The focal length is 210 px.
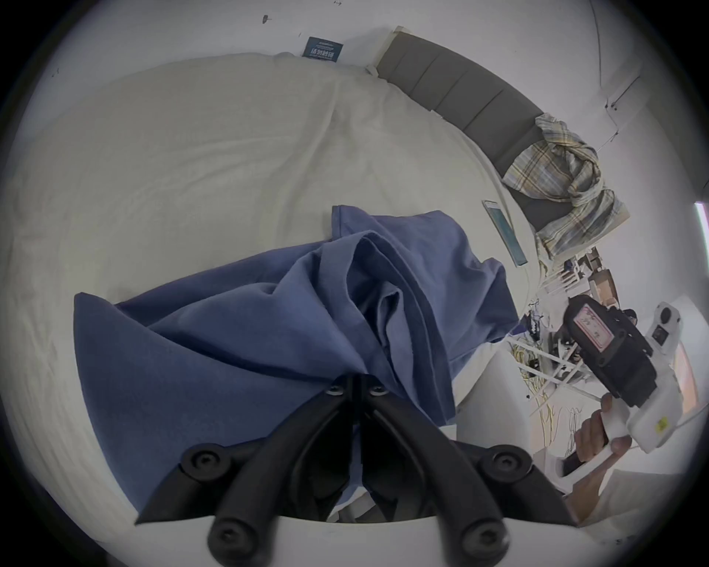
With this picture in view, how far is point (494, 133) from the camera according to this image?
444mm

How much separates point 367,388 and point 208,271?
12.7 cm

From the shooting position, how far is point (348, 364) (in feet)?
0.373

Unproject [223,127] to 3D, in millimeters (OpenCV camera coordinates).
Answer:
(-165, -198, 181)

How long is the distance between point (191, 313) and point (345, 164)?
0.230 meters

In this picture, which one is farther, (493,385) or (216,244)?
(493,385)

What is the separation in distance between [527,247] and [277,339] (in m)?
0.562

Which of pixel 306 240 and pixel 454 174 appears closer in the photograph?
pixel 306 240

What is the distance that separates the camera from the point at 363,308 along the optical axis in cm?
14.4

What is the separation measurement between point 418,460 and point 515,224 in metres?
0.565

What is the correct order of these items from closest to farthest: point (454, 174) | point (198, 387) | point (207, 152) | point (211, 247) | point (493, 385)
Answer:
point (198, 387)
point (211, 247)
point (207, 152)
point (493, 385)
point (454, 174)

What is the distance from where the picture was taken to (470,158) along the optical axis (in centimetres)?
45.3

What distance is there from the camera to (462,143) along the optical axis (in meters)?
0.482

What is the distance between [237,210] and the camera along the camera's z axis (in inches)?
6.09

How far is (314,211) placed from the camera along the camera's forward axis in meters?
0.188

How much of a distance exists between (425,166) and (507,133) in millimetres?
423

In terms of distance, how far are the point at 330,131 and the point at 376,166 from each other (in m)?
0.087

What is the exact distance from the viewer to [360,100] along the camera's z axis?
0.347 m

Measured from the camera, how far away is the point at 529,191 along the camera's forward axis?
1.345 feet

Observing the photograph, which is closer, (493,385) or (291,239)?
(291,239)

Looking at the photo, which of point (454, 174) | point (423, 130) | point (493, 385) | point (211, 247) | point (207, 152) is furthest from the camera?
point (423, 130)

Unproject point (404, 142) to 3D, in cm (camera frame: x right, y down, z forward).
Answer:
(9.3, -26.7, 33.1)

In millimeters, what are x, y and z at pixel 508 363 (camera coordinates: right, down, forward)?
(243, 126, 259)
